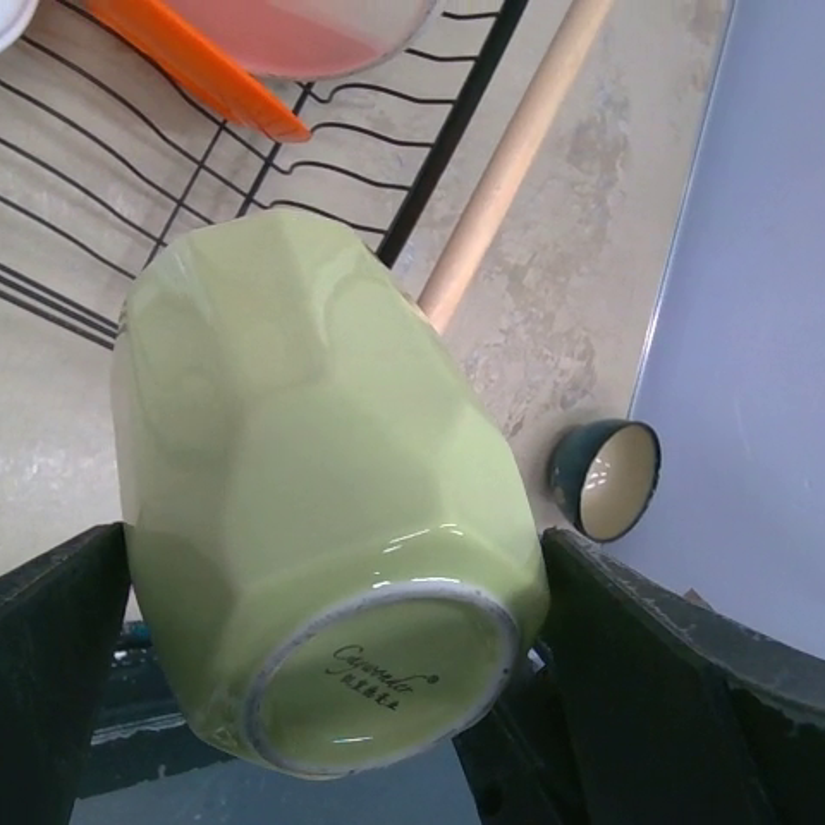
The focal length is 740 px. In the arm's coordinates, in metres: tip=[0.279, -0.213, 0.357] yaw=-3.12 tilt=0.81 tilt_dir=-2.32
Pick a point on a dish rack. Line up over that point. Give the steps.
Dish rack: at (24, 171)
Spot straight below the gripper: (334, 538)
Error right in the picture ≈ 0.027 m, after correcting for the viewing angle (in raw pixels, the point is left of the landing spot)
Error up in the picture ≈ 0.075 m
Picture right, in the arm's axes = (cos(yaw), sin(yaw)) = (cos(-3.12), sin(-3.12)) = (-1.000, -0.022)
Picture up, in the arm's axes = (-sin(yaw), cos(yaw)) = (0.022, -1.000)
Move = error right × picture right + error up × picture up = 0.027 × (-1.000, -0.022) + 0.075 × (0.022, -1.000) = (-0.025, -0.076) m
Target = tip + move = (0.279, -0.213) + (-0.025, -0.076) = (0.254, -0.289) m
Length of the move = √((-0.025)² + (-0.076)²) = 0.080 m
Already lined up (within 0.02 m)? 0.080 ≥ 0.02, so no
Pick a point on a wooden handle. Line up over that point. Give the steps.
Wooden handle: at (490, 201)
Spot straight below the gripper: (334, 538)
Error right in the picture ≈ 0.186 m
Error up in the picture ≈ 0.062 m
Picture right, in the arm's axes = (cos(yaw), sin(yaw)) = (cos(-3.12), sin(-3.12)) = (-1.000, -0.022)
Picture up, in the arm's axes = (-sin(yaw), cos(yaw)) = (0.022, -1.000)
Move = error right × picture right + error up × picture up = 0.186 × (-1.000, -0.022) + 0.062 × (0.022, -1.000) = (-0.185, -0.066) m
Target = tip + move = (0.279, -0.213) + (-0.185, -0.066) = (0.094, -0.279) m
Length of the move = √((-0.185)² + (-0.066)²) = 0.196 m
Already lined up (within 0.02 m)? 0.196 ≥ 0.02, so no
